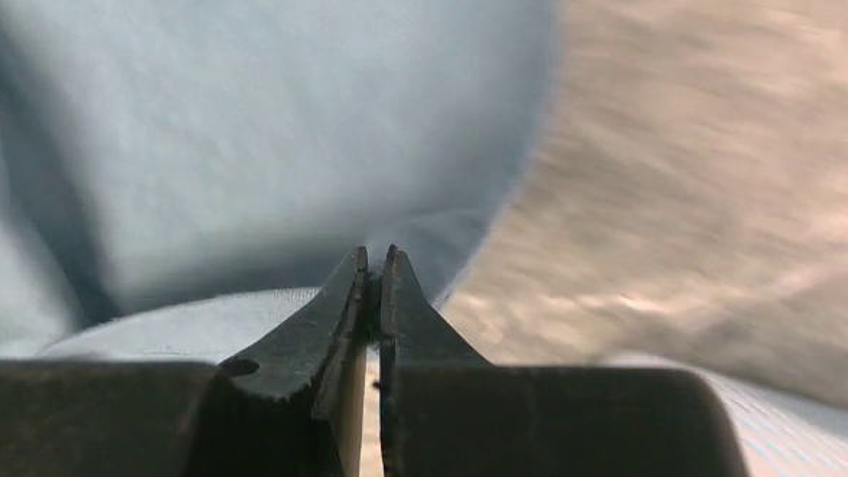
The cloth at pixel [221, 68] — how far ahead of the fingertips along the approach axis? In cm, please. A rough figure will do. Just the number. Answer: 7
How far does the cloth at pixel [221, 68] sit to either side of the jaws? In cm, please. A rough figure will do. Just the number. Count right as positive. Answer: -5
